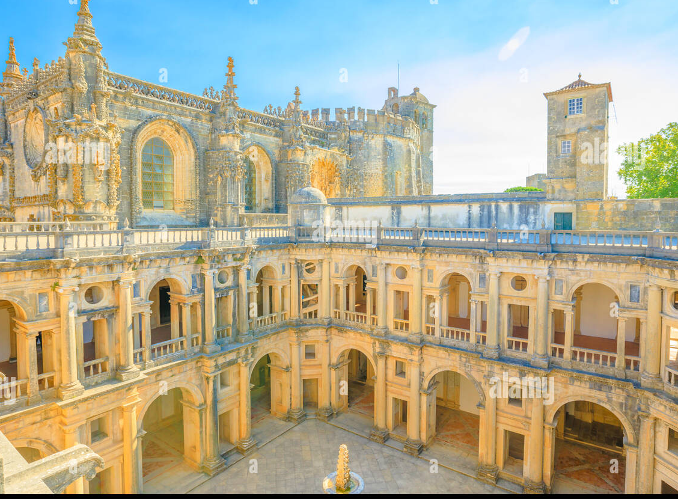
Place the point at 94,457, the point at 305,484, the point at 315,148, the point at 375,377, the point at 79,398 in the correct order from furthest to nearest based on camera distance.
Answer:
the point at 315,148 > the point at 375,377 > the point at 305,484 > the point at 79,398 > the point at 94,457

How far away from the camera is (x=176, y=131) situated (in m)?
28.8

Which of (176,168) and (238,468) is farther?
(176,168)

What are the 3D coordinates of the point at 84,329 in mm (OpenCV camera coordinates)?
(-14586, 4575, 24709)

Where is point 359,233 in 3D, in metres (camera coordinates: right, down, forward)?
(1.41, -1.10, 29.85)

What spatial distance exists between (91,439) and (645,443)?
24722mm

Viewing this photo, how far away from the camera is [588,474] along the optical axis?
23.5 meters

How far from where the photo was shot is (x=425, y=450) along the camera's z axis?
86.1 feet

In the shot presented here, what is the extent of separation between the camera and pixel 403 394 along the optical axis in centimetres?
2722

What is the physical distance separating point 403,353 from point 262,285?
36.5 feet

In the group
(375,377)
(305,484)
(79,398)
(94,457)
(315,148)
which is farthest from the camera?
(315,148)

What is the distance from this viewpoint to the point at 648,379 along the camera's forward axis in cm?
1862

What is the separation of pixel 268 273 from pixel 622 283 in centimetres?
2087

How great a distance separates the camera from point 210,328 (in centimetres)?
2441

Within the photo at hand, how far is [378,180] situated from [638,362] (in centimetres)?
3025

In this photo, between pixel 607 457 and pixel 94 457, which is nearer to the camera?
pixel 94 457

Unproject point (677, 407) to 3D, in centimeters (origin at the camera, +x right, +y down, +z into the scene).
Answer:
(1348, 630, 1675)

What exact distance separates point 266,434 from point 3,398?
1533cm

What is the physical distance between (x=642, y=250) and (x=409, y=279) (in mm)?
12192

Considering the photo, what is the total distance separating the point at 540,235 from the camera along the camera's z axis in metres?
22.1

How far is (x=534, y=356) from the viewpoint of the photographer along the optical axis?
2225cm

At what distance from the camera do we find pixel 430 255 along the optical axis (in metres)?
25.9

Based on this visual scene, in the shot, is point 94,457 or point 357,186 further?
point 357,186
